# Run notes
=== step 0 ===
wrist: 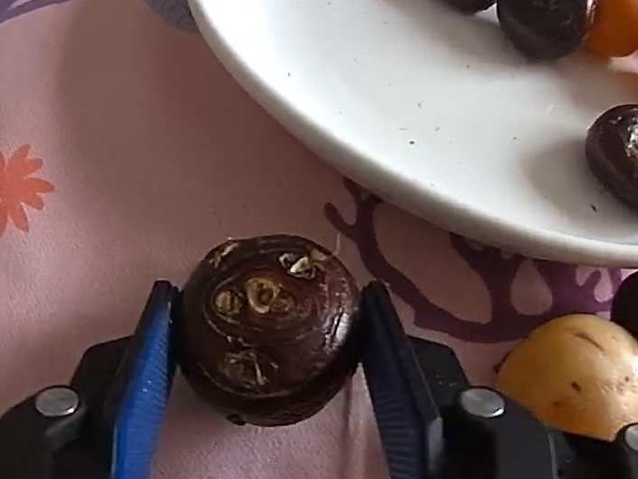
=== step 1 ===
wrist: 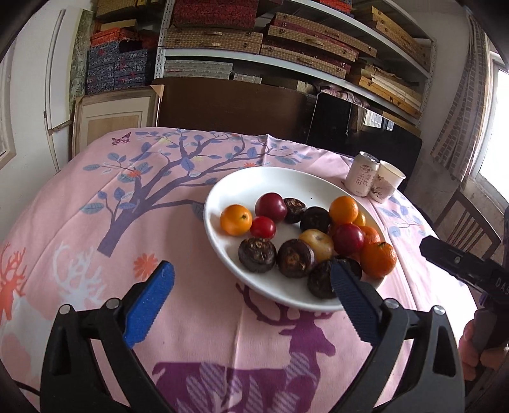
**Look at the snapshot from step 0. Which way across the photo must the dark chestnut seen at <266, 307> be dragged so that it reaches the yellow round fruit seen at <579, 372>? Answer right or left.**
right

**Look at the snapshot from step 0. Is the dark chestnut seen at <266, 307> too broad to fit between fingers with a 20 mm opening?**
yes

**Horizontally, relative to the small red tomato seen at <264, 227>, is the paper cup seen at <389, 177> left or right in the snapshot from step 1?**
right

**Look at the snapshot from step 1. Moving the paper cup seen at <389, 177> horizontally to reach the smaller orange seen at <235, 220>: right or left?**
left

